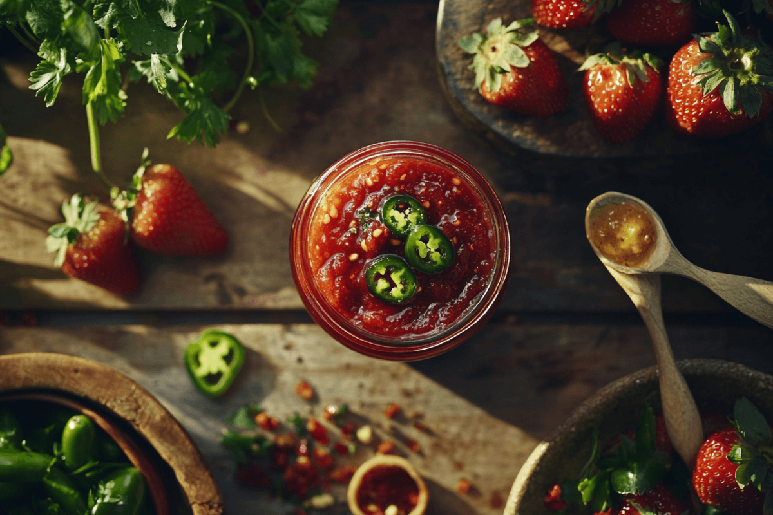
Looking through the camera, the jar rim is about 8.8 in away.
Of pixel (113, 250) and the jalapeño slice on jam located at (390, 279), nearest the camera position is the jalapeño slice on jam located at (390, 279).
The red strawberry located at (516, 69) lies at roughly 9.6 in from the camera.
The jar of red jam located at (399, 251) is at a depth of 8.9 in.
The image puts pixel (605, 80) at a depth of 9.5 in.
